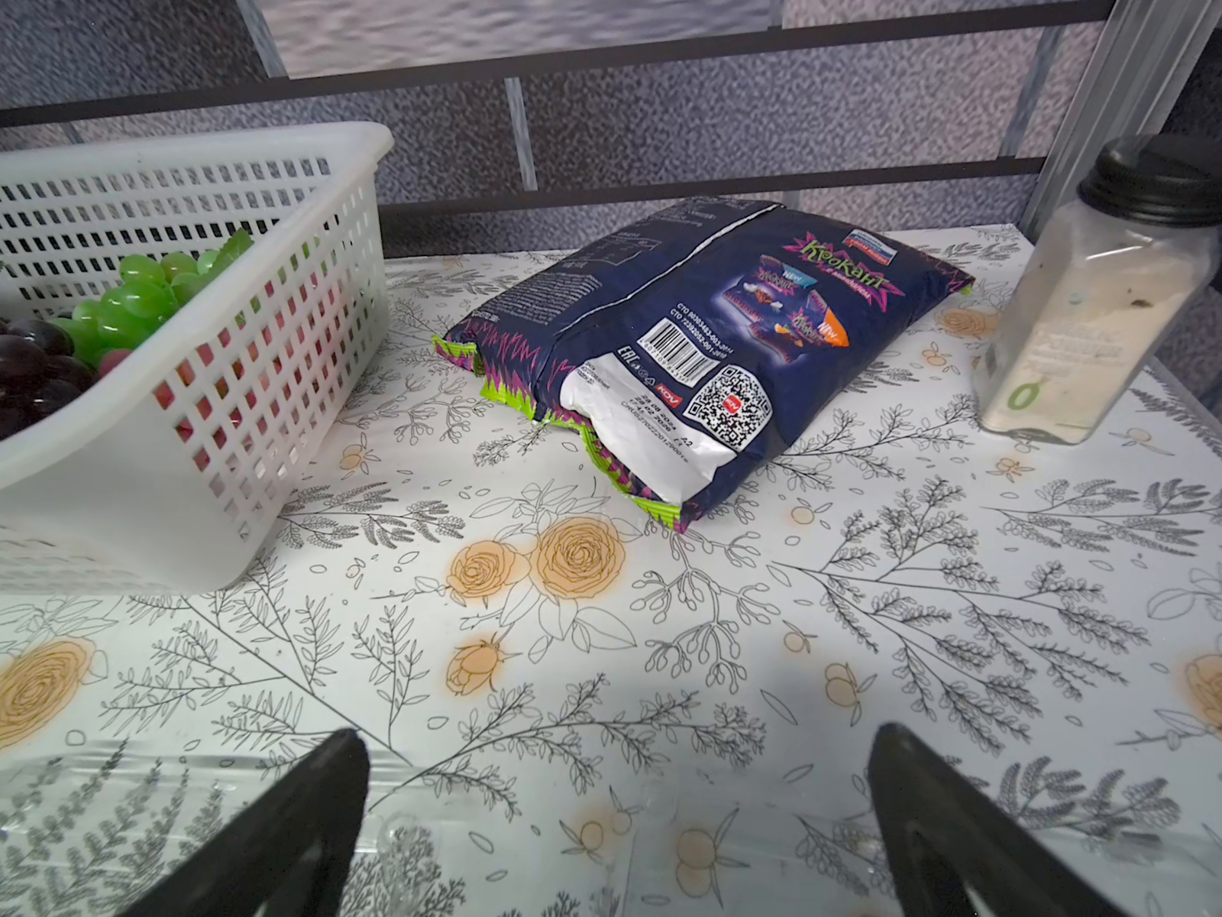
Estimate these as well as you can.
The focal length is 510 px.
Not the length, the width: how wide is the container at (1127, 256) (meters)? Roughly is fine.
0.06 meters
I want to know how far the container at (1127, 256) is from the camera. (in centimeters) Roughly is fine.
Looks like 19 centimeters.
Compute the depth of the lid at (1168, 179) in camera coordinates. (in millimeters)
It's about 173 millimeters away.
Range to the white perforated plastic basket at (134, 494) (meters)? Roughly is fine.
The camera is 0.16 meters from the white perforated plastic basket at (134, 494).
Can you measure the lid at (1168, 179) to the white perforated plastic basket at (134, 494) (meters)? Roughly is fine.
0.35 meters or so.
